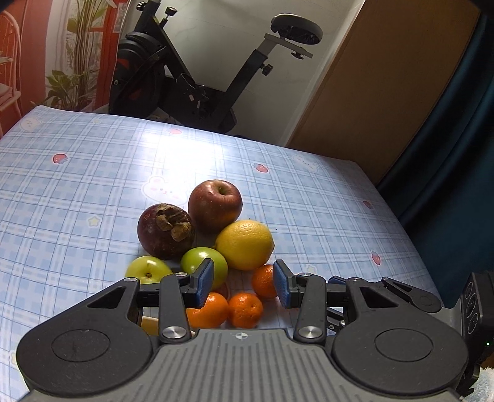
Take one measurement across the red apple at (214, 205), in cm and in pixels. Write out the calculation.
Actual span ≈ 5.6 cm
Opposite edges: (199, 184), (228, 224)
Span in pixels = √((228 - 199)² + (224 - 184)²) = 49 px
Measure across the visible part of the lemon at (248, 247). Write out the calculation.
Actual span ≈ 5.5 cm
Opposite edges: (231, 224), (261, 265)
Span in pixels = √((261 - 231)² + (265 - 224)²) = 51 px
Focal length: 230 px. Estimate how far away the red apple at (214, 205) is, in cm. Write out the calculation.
Distance from the camera = focal length · actual span / span in pixels = 230 · 5.6 / 49 = 26.3 cm
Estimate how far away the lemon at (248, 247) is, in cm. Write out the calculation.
Distance from the camera = focal length · actual span / span in pixels = 230 · 5.5 / 51 = 24.8 cm
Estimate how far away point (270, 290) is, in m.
0.229
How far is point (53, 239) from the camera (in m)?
0.196
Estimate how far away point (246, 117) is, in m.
1.249
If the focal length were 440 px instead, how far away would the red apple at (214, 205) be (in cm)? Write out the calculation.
Distance from the camera = focal length · actual span / span in pixels = 440 · 5.6 / 49 = 50.3 cm
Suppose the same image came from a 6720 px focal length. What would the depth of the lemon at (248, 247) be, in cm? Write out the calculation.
Distance from the camera = focal length · actual span / span in pixels = 6720 · 5.5 / 51 = 724.7 cm
